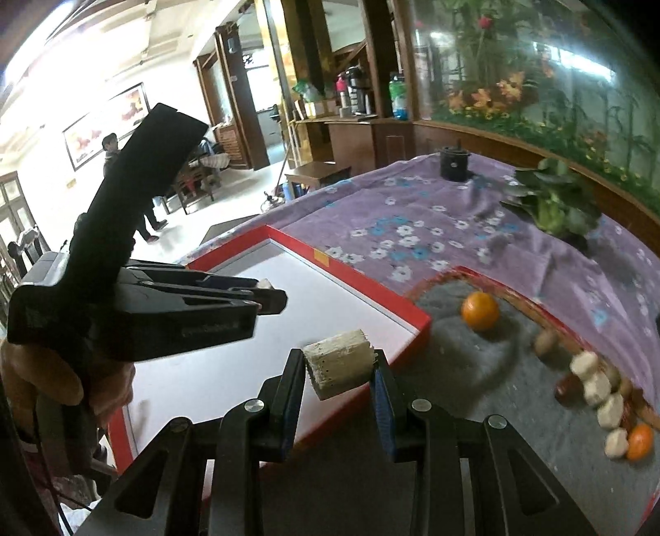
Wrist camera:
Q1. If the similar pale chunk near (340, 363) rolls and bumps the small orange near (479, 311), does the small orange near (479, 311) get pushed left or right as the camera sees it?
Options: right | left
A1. right

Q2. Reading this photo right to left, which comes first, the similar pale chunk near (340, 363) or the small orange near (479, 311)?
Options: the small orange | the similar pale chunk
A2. the small orange

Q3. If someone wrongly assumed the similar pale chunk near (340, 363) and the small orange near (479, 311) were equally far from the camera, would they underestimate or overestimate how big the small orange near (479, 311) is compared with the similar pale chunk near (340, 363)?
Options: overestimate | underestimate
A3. underestimate

